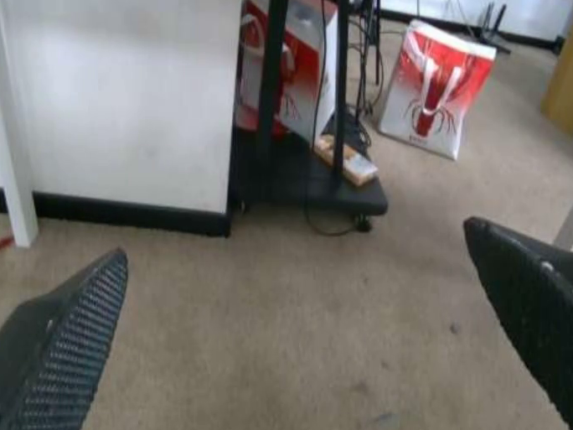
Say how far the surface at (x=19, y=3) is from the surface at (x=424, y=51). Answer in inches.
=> About 46.5in apart.
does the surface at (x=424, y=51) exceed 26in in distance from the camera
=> Yep.
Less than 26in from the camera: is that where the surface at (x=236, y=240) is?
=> Nope.
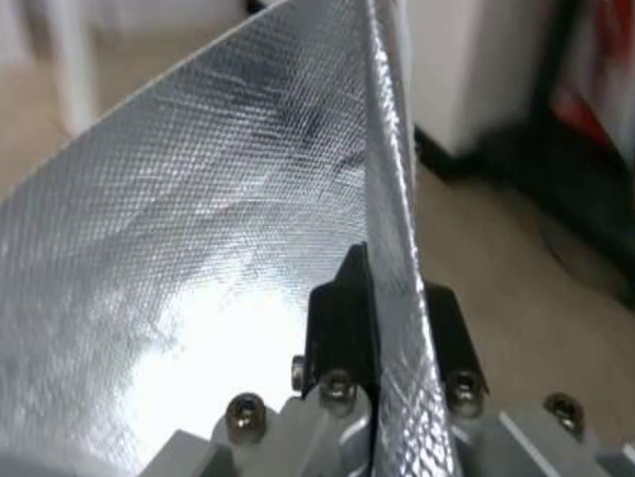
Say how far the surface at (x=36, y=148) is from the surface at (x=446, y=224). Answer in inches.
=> About 30.8in apart.
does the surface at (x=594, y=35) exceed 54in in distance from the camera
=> Nope.
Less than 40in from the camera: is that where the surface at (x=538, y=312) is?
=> Yep.
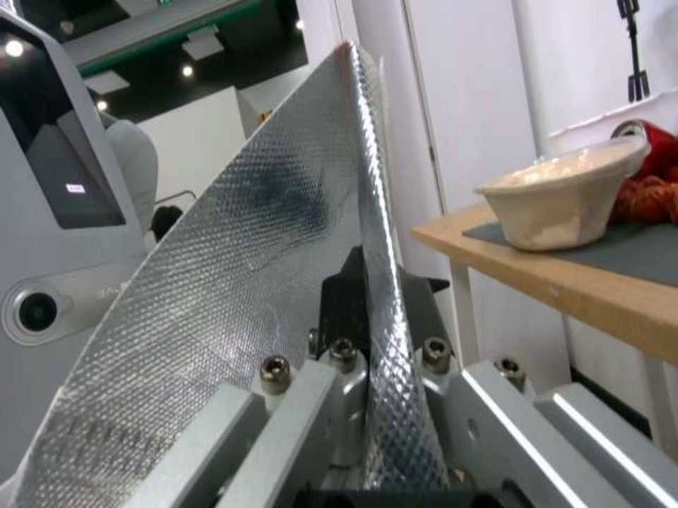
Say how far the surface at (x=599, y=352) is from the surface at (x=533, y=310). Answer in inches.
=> About 9.2in apart.
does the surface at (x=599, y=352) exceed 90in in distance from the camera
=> Nope.
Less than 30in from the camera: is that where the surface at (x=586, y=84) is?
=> Nope.
